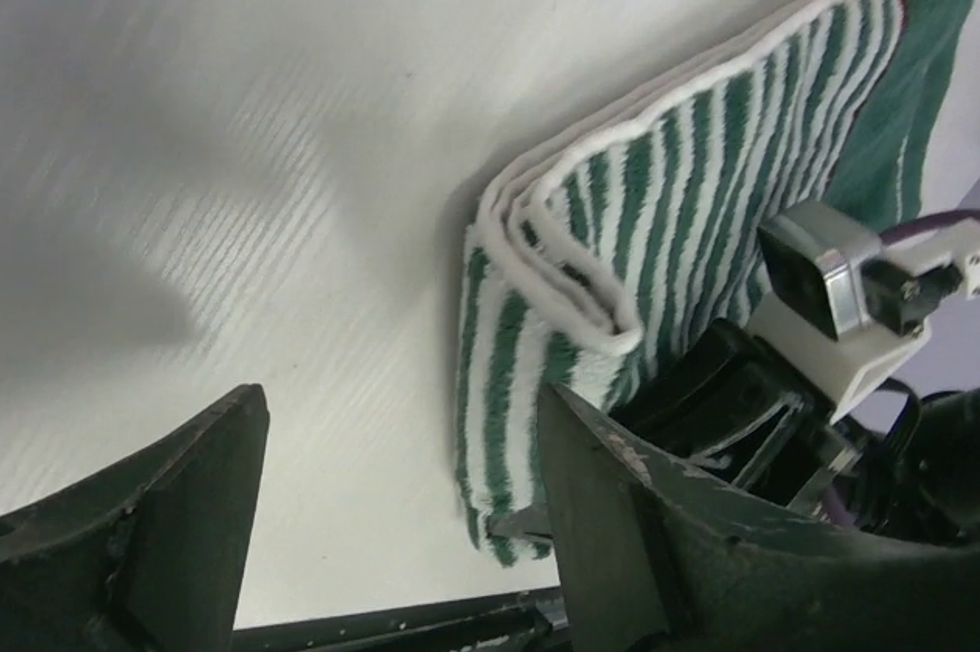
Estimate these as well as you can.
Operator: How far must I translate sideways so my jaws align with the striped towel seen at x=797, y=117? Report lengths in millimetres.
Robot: 151 mm right.
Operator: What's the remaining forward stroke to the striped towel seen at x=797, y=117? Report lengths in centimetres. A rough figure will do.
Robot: 14 cm.
